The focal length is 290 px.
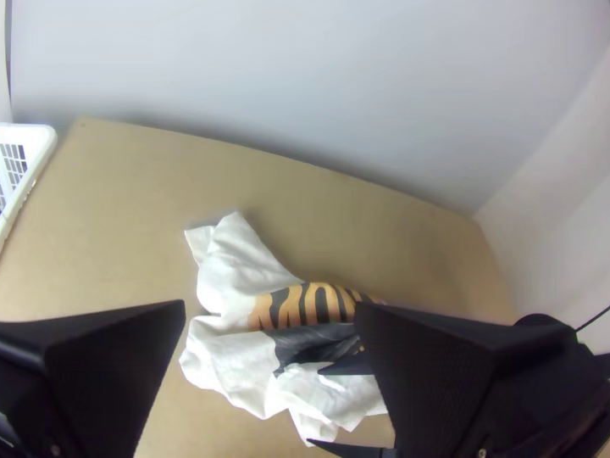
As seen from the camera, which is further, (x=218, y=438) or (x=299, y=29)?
(x=299, y=29)

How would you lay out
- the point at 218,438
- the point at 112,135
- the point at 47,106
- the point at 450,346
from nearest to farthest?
the point at 450,346
the point at 218,438
the point at 112,135
the point at 47,106

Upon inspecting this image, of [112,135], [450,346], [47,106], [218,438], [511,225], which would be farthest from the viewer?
[511,225]

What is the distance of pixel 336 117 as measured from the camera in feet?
2.516

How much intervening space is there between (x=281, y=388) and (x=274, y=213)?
1.007 feet

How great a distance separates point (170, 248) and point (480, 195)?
1.223m

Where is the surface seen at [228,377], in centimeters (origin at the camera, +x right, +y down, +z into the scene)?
(-7.2, 14.7, 25.5)

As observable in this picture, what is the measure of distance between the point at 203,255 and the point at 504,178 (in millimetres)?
1227

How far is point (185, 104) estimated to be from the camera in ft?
2.198

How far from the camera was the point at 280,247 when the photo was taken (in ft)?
1.523

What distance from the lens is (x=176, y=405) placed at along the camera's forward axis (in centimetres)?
25.9

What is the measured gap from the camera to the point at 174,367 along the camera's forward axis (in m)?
0.284

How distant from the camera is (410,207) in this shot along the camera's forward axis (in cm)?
73.9

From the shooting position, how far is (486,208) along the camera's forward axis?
1195 mm

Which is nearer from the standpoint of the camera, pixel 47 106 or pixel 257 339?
pixel 257 339

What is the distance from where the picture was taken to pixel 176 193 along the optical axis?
0.436m

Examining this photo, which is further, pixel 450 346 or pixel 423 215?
pixel 423 215

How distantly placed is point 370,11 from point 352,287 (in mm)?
604

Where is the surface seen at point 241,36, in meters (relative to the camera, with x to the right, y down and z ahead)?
(-0.130, -0.443, 0.553)

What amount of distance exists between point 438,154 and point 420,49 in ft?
1.286

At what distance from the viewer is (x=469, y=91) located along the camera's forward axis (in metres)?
0.707

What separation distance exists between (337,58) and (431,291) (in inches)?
22.66

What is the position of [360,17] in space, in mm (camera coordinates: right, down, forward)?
(144, -485, 539)
